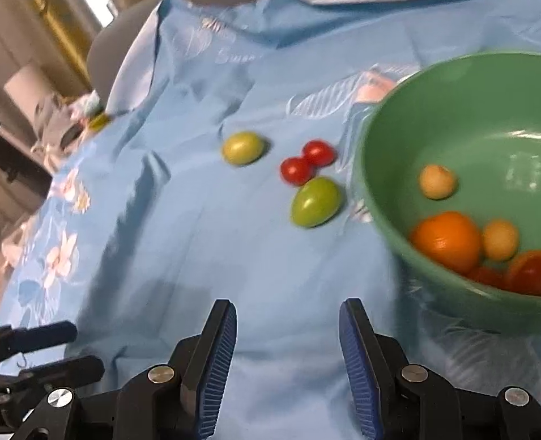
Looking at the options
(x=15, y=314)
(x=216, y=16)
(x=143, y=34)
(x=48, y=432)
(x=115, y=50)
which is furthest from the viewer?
(x=115, y=50)

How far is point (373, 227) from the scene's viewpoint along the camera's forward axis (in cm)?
21.4

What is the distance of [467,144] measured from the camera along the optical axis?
245 millimetres

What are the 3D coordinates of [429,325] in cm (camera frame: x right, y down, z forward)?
(9.4, 6.3, 18.6)

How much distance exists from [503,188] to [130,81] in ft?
2.384

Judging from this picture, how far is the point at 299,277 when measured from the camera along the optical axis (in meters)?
0.254

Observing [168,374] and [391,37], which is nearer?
[168,374]

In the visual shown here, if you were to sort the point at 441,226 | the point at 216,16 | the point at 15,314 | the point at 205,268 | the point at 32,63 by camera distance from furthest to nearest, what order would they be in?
1. the point at 32,63
2. the point at 216,16
3. the point at 15,314
4. the point at 205,268
5. the point at 441,226

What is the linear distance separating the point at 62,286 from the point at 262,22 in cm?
51.7

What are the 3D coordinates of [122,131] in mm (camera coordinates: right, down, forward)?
(-269, -158, 579)

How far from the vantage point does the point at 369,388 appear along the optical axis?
0.075 metres

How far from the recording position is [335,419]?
6.69 inches

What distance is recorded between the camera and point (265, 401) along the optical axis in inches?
7.49

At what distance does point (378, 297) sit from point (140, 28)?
722 mm

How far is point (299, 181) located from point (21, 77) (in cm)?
122.2

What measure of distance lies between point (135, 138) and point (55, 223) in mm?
199

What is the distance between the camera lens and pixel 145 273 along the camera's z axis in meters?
0.338

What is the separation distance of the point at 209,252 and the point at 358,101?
201mm

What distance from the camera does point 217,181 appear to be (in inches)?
15.13

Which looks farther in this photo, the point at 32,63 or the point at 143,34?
the point at 32,63

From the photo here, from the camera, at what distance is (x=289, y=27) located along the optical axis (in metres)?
0.545

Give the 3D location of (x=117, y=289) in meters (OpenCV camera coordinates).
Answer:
(-0.159, 0.071, 0.332)

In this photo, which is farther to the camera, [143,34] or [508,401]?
[143,34]
